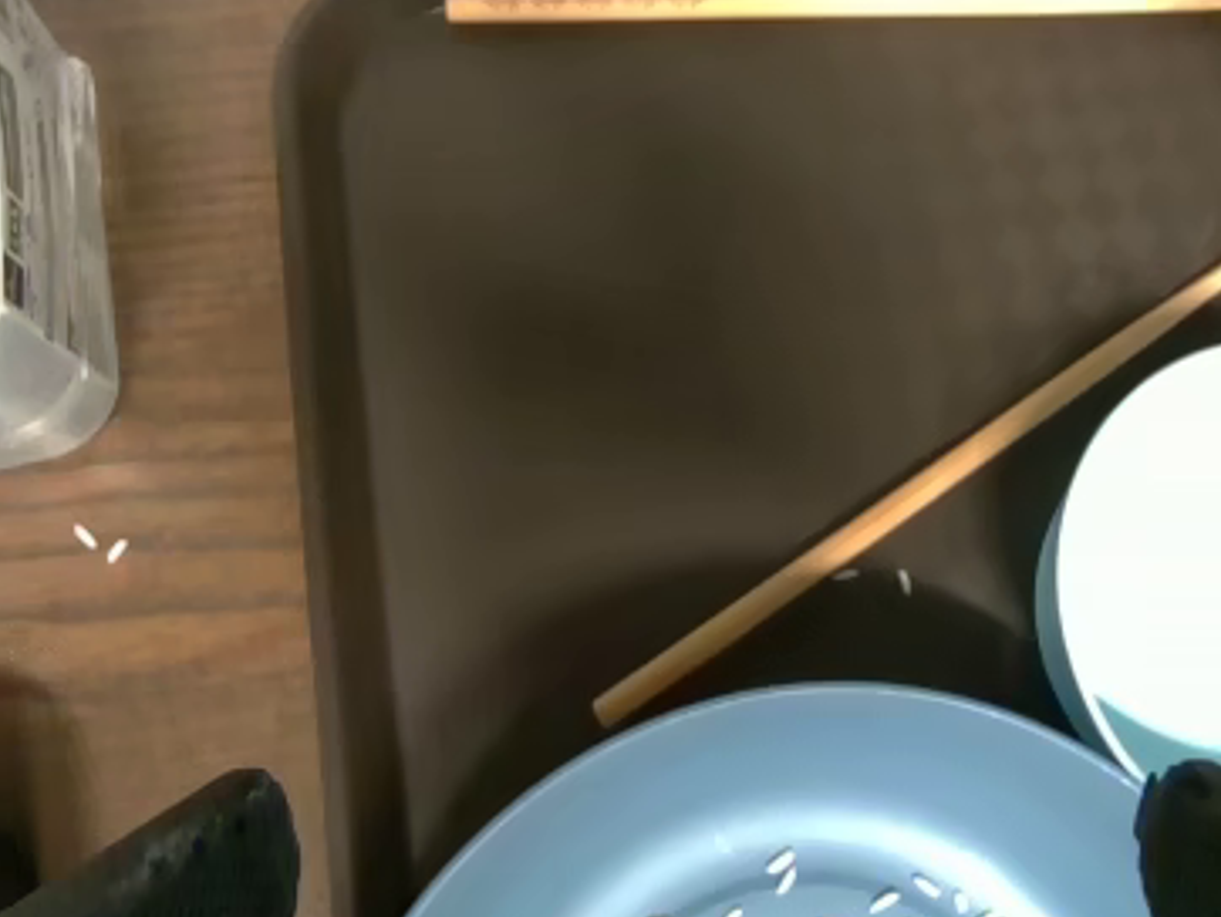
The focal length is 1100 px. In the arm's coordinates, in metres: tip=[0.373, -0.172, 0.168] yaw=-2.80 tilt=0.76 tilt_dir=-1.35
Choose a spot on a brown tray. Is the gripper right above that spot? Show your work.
Brown tray: pixel (696, 254)
Going straight down, the gripper lands at: (638, 795)
Offset right in the picture ~ 0.014 m
Offset up in the picture ~ 0.140 m
Picture right, in the arm's axes = (cos(yaw), sin(yaw)) = (cos(-2.80), sin(-2.80)) = (-0.942, -0.335)
Picture up, in the arm's axes = (-sin(yaw), cos(yaw)) = (0.335, -0.942)
Move = offset right * picture right + offset up * picture up = 0.014 * (-0.942, -0.335) + 0.140 * (0.335, -0.942) = (0.034, -0.137) m
Target = tip + move = (0.373, -0.172) + (0.034, -0.137) = (0.407, -0.309) m
Length of the move = sqrt(0.034**2 + (-0.137)**2) = 0.141 m
Lined up (within 0.02 m)? 0.141 >= 0.02, so no
